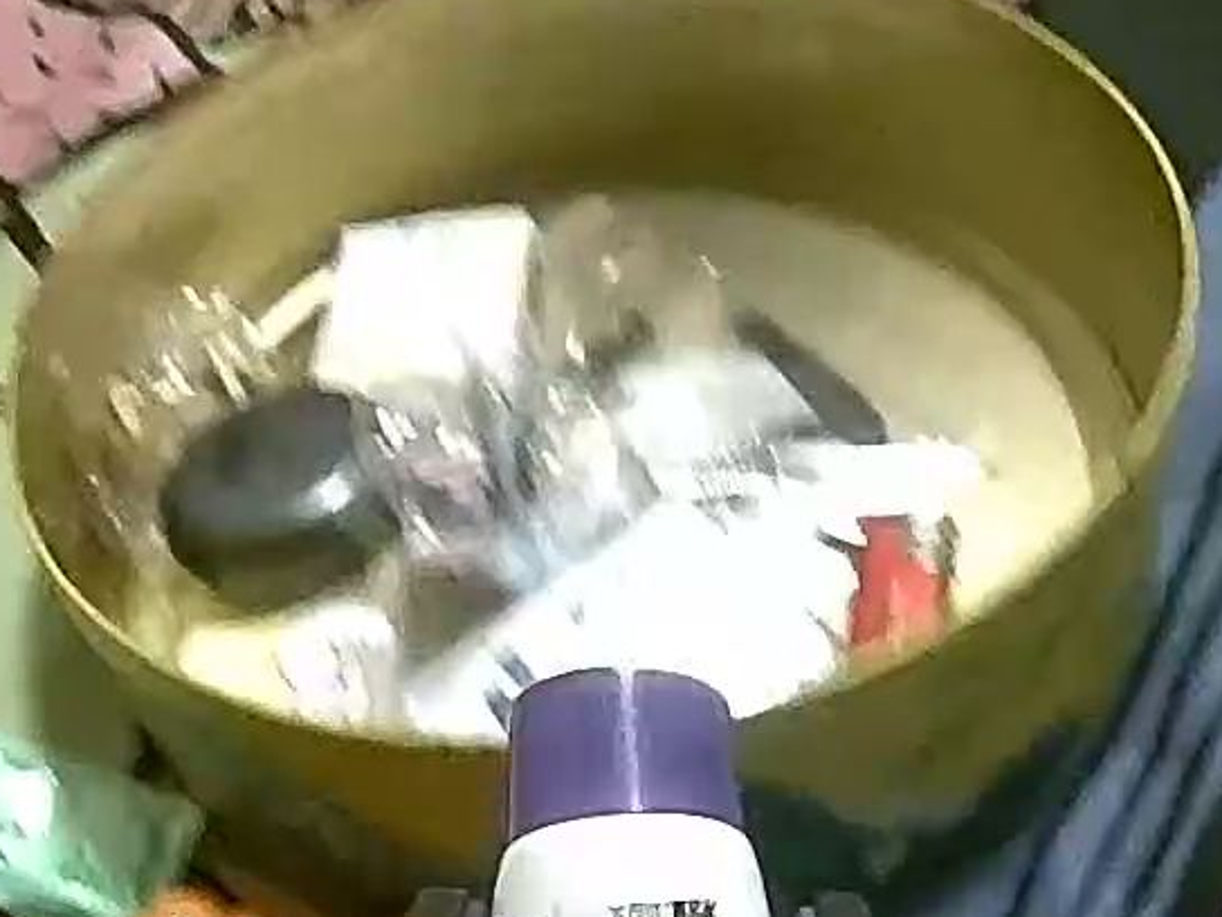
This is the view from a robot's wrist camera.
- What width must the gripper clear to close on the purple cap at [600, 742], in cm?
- About 1.9 cm
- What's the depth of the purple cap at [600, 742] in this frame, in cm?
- About 14.0 cm
